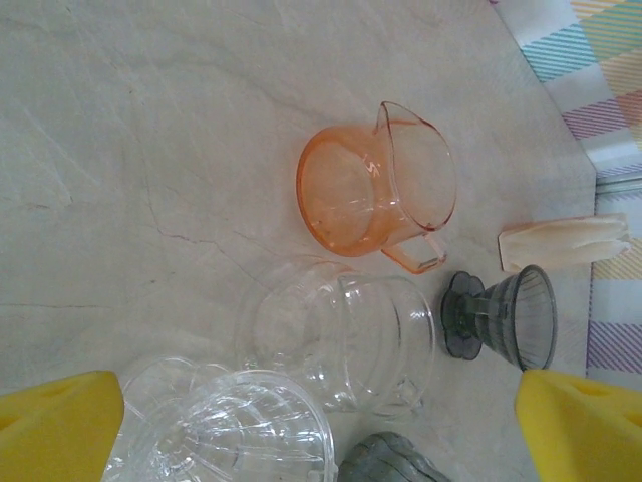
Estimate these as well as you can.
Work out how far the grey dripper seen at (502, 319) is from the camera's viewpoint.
approximately 0.349 meters
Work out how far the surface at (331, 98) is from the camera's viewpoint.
approximately 0.328 meters
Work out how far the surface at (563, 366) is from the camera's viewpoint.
approximately 0.629 meters
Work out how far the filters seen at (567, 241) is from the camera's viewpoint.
approximately 0.470 meters
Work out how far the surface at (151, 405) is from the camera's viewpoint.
approximately 0.220 meters
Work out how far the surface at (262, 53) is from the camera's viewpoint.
approximately 0.286 meters
